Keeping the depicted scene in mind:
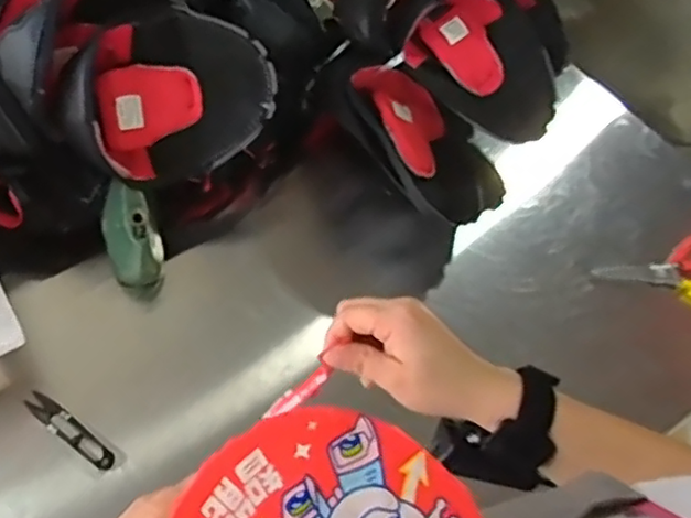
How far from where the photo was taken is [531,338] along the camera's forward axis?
0.78 metres

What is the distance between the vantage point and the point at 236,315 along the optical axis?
740 mm

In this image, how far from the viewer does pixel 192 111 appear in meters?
0.69

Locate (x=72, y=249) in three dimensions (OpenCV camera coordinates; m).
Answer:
(-0.293, -0.010, 0.706)

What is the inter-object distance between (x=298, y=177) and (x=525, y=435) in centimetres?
50.1

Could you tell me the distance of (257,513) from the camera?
171mm

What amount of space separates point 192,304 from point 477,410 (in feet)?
1.25

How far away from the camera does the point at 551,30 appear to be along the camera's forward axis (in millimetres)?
938

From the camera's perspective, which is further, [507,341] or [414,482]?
[507,341]

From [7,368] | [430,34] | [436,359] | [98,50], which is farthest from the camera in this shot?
[430,34]

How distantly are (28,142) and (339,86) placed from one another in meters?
0.34

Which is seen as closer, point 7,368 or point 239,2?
point 7,368

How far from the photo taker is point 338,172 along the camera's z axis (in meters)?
0.88

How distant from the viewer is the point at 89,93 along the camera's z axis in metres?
0.61

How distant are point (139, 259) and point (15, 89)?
20.0cm

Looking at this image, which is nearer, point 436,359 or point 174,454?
point 436,359

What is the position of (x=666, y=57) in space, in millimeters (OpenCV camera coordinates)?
(647, -416, 1463)

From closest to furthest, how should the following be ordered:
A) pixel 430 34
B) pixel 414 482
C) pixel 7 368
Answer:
pixel 414 482 → pixel 7 368 → pixel 430 34

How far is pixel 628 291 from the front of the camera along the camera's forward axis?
2.709 ft

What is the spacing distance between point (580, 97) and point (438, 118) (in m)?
0.26

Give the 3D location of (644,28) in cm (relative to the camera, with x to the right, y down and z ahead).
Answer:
(60.8, -48.0, 146.4)

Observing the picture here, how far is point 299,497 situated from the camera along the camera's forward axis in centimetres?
17.5

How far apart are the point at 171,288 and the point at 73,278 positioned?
113 mm
